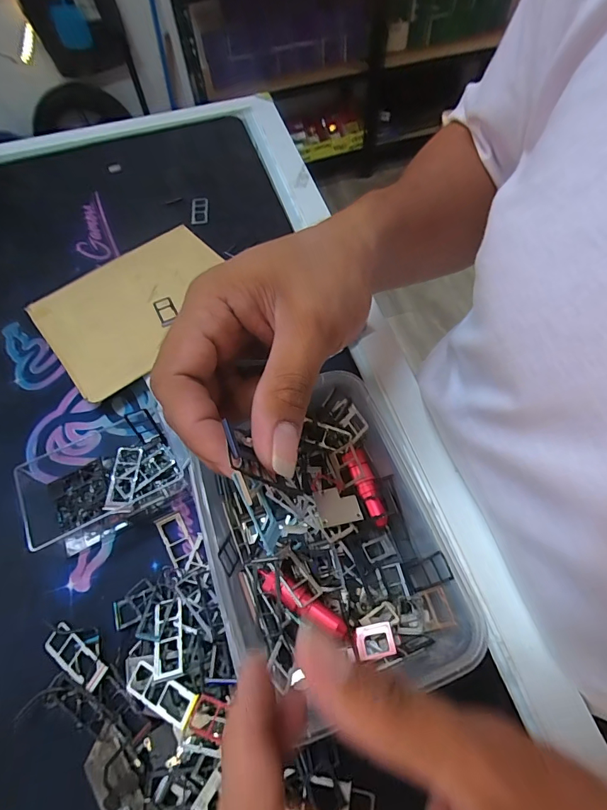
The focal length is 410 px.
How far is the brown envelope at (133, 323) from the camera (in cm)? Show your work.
Opposite edges: (58, 359), (222, 257)
True size ≈ 16.5 cm
Apparent size = √((222 − 58)² + (359 − 257)²) = 193 px
Distance from the camera = focal length × true size / apparent size = 410 × 16.5 / 193 = 35.1 cm
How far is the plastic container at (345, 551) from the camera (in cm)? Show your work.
Opposite edges: (318, 382), (462, 677)
True size ≈ 18.8 cm
Apparent size = √((462 − 318)² + (677 − 382)²) = 328 px
Distance from the camera = focal length × true size / apparent size = 410 × 18.8 / 328 = 23.5 cm
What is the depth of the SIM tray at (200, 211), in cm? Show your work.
Opposite edges: (200, 197), (199, 225)
True size ≈ 3.0 cm
Apparent size = √((200 − 199)² + (225 − 197)²) = 28 px
Distance from the camera = focal length × true size / apparent size = 410 × 3.0 / 28 = 43.9 cm
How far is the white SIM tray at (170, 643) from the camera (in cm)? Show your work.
Opposite edges: (168, 599), (168, 679)
True size ≈ 4.3 cm
Apparent size = 679 − 599 = 80 px
Distance from the camera = focal length × true size / apparent size = 410 × 4.3 / 80 = 22.0 cm
